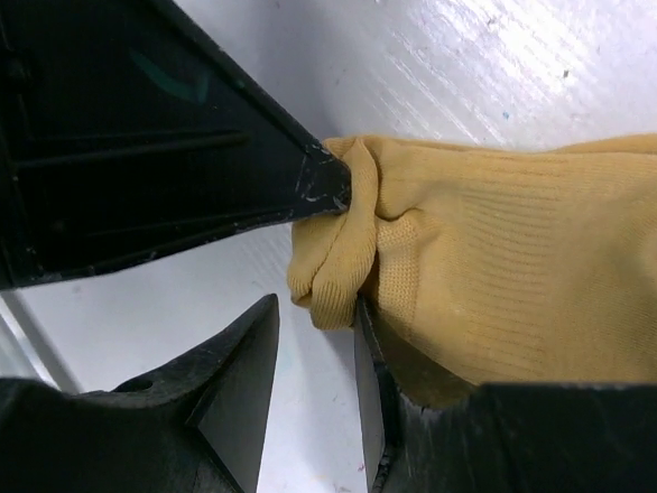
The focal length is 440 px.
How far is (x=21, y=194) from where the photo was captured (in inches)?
3.09

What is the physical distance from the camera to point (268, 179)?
0.113 m

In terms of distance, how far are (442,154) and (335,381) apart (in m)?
0.090

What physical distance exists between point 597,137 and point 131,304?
0.194 m

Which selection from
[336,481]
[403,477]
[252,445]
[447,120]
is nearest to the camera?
[403,477]

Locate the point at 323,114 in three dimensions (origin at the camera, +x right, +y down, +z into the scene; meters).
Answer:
(-0.002, -0.044, 0.148)

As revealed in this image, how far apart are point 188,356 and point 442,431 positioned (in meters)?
0.063

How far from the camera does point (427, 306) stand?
0.135m

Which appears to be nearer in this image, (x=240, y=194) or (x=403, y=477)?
(x=403, y=477)

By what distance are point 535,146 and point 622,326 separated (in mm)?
53

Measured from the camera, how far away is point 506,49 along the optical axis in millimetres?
121

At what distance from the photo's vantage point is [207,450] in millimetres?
71

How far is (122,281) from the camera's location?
20.6 centimetres

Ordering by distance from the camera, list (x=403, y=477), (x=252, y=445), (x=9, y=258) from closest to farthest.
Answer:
(x=403, y=477)
(x=9, y=258)
(x=252, y=445)

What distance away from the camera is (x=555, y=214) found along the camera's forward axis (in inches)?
4.56

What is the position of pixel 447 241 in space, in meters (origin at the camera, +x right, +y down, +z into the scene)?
(0.036, -0.002, 0.132)

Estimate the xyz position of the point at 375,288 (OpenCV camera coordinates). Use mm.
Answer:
(15, 13, 140)

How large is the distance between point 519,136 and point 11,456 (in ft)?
0.419

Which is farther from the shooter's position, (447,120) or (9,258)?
(447,120)

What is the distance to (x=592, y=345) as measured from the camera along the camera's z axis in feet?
0.388

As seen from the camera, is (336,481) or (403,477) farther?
(336,481)

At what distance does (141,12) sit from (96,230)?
45 mm

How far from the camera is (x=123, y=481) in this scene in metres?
0.050
